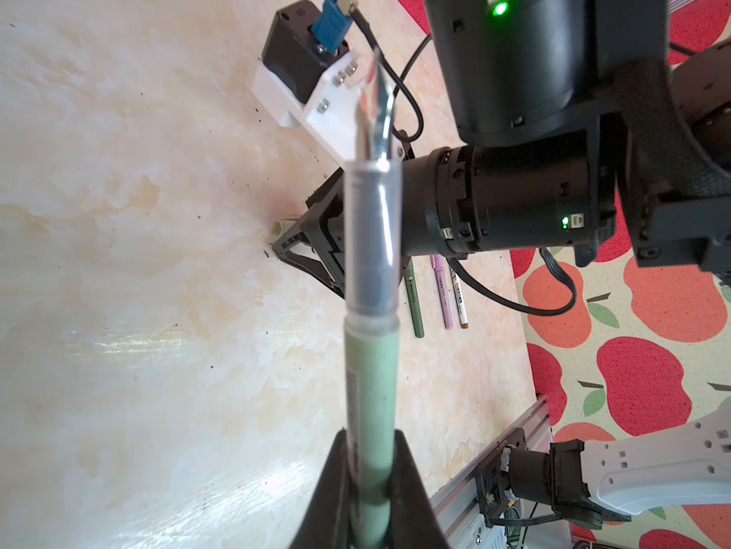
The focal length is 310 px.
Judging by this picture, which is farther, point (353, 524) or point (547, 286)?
point (547, 286)

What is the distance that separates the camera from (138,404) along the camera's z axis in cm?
17.5

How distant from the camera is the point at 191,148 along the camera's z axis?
0.222 m

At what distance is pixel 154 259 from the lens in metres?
0.193

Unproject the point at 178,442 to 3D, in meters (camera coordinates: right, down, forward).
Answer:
(-0.111, 0.093, 0.185)

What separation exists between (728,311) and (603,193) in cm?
68.6

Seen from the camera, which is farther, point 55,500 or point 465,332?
point 465,332

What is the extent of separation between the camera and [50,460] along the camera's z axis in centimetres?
14.7

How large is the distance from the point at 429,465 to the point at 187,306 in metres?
0.310

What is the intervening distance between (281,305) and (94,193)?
133 mm

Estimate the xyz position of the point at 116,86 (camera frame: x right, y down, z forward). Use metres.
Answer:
(-0.158, -0.112, 0.194)

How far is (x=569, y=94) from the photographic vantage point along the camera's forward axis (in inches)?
4.21

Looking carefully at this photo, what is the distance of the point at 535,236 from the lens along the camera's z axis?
0.475ft

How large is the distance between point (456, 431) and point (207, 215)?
38.5 cm

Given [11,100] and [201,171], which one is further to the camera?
[201,171]

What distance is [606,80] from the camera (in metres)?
0.105

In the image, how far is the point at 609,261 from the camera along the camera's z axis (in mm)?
662

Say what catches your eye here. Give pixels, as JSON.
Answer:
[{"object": "pale green pen", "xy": [370, 380]}]
